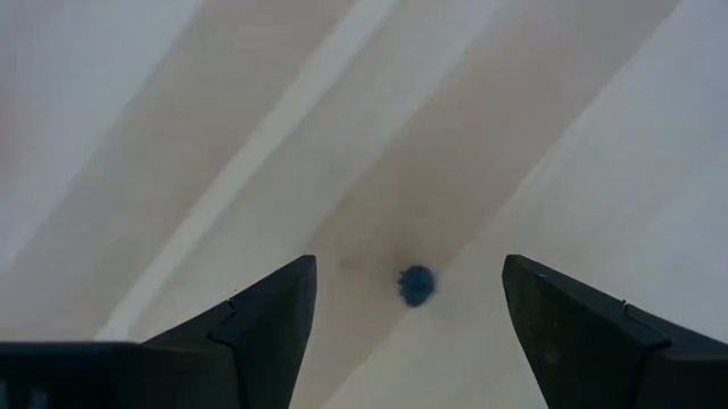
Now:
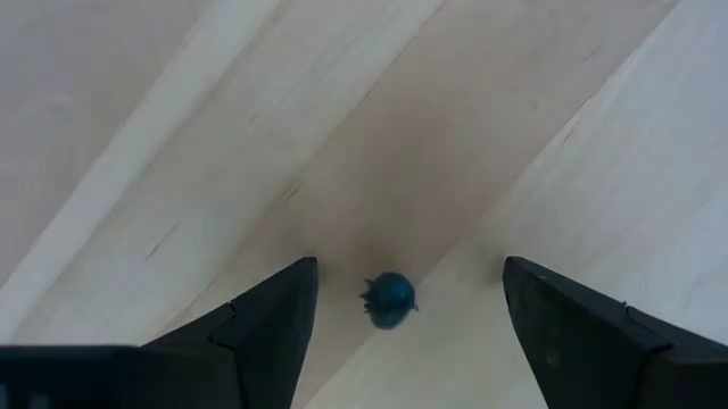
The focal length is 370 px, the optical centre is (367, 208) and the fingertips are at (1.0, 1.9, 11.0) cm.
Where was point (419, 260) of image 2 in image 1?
[439, 256]
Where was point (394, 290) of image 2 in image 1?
[419, 279]
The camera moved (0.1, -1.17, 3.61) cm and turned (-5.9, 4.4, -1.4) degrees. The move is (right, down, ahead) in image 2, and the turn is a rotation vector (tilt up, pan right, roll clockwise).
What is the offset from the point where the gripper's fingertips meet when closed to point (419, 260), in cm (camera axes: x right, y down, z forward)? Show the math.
Same point in image 1: (439, 256)
Lens distortion: small
Without the rotation = (439, 256) rotated by (5.9, -4.4, 1.4) degrees = (409, 219)
Parallax in y = 219 - 260 = -41 px
Pixels from centre = 219 - 208 = 11 px
Depth = (focal length · move down - pixels from centre · move ahead) / parallax = (370 · (-1.17) - 11 · 3.61) / (-41) = (-432.9 - 39.71) / (-41) = -472.61 / (-41) = 11.5 cm
Right of the camera = (x - centre x) · depth / focal length = (419 - 367) · 11.5 / 370 = 1.6 cm
Down from the camera = (y - centre y) · depth / focal length = (260 - 208) · 11.5 / 370 = 1.6 cm
Offset = (right, down, depth) - fingertips = (1.6, 1.6, 11.5) - (1.0, 1.9, 11.0) = (0.6, -0.3, 0.5) cm
Is that point where the fingertips would close? maybe
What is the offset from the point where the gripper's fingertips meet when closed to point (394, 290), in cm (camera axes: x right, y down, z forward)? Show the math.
Same point in image 1: (419, 279)
Lens distortion: small
Without the rotation = (419, 279) rotated by (5.9, -4.4, 1.4) degrees = (388, 241)
Parallax in y = 241 - 290 = -49 px
Pixels from centre = 241 - 208 = 33 px
Depth = (focal length · move down - pixels from centre · move ahead) / parallax = (370 · (-1.17) - 33 · 3.61) / (-49) = (-432.9 - 119.13) / (-49) = -552.03 / (-49) = 11.3 cm
Right of the camera = (x - centre x) · depth / focal length = (394 - 367) · 11.3 / 370 = 0.8 cm
Down from the camera = (y - centre y) · depth / focal length = (290 - 208) · 11.3 / 370 = 2.5 cm
Offset = (right, down, depth) - fingertips = (0.8, 2.5, 11.3) - (1.0, 1.9, 11.0) = (-0.2, 0.6, 0.3) cm
Is that point where the fingertips would close? yes
